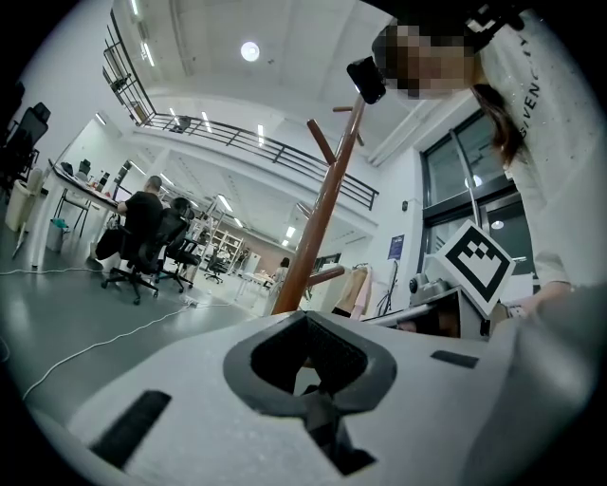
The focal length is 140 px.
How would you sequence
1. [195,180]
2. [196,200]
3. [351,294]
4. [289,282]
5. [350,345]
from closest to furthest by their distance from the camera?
[350,345]
[289,282]
[351,294]
[196,200]
[195,180]

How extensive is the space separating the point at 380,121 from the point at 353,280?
3.841m

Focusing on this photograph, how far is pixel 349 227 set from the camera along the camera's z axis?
3.233 m

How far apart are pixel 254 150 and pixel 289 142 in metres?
0.928

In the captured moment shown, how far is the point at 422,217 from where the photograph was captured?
2156 mm

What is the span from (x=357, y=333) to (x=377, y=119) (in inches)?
174.29

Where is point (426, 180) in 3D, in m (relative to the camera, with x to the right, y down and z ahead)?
(2.628, -1.318, 2.391)

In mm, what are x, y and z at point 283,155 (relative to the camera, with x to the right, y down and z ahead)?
(-512, -2103, 3138)

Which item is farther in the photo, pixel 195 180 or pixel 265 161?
pixel 195 180

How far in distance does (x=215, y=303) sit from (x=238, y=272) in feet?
8.194

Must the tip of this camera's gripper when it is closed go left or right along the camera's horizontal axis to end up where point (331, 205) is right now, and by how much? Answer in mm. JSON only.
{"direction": "right", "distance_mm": 34}

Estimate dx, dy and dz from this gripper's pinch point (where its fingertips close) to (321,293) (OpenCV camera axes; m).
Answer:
(0.411, 1.246, 3.333)

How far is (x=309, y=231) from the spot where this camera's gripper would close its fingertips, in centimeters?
11.6

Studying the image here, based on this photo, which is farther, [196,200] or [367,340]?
[196,200]

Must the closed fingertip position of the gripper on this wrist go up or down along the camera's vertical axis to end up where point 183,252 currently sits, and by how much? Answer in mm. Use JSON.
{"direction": "down", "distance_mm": 115}

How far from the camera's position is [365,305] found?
1.802 m

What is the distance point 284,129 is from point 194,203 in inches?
118.11

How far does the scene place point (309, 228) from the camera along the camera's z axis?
8.09 inches

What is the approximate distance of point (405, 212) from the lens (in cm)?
233.0

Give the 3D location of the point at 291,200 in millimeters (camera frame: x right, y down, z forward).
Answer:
(-281, -919, 3109)

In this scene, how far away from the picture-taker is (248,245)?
16.915ft

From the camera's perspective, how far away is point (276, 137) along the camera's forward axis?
3224 millimetres

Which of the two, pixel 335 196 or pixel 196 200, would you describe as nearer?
pixel 335 196

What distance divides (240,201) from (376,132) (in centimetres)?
450.0

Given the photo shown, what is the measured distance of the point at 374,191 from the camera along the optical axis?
3423 mm

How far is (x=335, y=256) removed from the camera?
4655mm

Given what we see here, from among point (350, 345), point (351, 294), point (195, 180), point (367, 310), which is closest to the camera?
point (350, 345)
